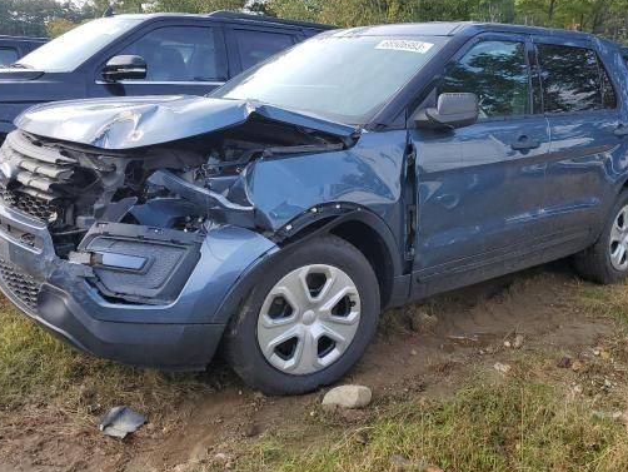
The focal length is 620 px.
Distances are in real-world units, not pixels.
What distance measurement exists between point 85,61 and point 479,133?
335 centimetres

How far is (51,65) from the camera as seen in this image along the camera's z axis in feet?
17.0

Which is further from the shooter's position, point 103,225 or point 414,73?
point 414,73

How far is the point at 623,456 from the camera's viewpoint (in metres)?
2.22

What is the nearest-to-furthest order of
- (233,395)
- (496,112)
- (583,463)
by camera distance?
1. (583,463)
2. (233,395)
3. (496,112)

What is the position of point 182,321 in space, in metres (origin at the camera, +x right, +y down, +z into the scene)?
(-0.52, 0.33, 2.50)

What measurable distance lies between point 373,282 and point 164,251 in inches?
39.8

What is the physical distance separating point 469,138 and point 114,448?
7.44 ft

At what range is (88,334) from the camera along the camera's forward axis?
8.26ft

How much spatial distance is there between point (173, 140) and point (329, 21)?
18.5 m

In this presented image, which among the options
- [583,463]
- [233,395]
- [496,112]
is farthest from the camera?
[496,112]

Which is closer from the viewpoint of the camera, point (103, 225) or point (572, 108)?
point (103, 225)

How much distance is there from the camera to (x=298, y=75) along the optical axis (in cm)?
367

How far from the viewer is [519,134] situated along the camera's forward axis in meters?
3.60

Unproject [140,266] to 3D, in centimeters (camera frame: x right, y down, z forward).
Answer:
(-68, 12, 250)

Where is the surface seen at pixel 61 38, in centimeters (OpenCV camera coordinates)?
(-231, -181, 581)

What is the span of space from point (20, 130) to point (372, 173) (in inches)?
73.2

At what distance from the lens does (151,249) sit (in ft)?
8.25

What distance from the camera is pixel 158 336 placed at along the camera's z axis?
2.51 meters

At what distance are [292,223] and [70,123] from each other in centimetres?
110

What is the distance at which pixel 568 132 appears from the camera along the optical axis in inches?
155

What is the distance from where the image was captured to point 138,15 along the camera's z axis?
5.67 m

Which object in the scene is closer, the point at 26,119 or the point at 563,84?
the point at 26,119
